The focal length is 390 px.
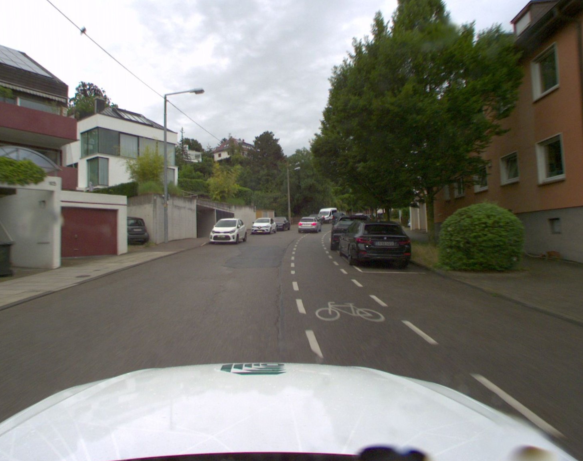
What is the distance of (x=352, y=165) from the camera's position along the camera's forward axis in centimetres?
1985

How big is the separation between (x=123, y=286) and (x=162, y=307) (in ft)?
8.16

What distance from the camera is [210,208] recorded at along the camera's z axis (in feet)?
102

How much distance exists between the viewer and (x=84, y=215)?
1568 cm

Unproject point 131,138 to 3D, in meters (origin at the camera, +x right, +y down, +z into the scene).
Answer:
(-17.02, -9.51, 38.66)

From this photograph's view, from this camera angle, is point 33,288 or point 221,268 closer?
point 33,288

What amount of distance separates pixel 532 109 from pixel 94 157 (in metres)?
34.6

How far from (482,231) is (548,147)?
6.42 metres

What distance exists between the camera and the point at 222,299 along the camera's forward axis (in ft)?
24.0

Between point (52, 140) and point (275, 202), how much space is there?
199 feet

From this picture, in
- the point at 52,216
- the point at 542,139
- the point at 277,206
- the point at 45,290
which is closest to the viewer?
the point at 45,290

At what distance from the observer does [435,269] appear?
1186 cm

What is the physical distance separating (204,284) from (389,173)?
13.9m

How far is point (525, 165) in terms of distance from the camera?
15406 mm

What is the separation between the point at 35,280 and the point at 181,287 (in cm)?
397

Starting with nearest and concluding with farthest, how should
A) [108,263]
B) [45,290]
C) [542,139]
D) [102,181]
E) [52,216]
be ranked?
[45,290] < [52,216] < [108,263] < [542,139] < [102,181]

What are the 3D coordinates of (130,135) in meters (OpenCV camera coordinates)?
(-16.95, -9.72, 38.46)

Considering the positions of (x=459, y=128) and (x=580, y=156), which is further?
(x=459, y=128)

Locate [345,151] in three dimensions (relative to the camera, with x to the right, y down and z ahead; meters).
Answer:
(2.68, -4.15, 20.96)

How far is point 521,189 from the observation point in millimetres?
15742

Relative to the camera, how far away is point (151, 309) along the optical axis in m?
6.38

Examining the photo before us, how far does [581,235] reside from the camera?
1275cm

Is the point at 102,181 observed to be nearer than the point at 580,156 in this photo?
No
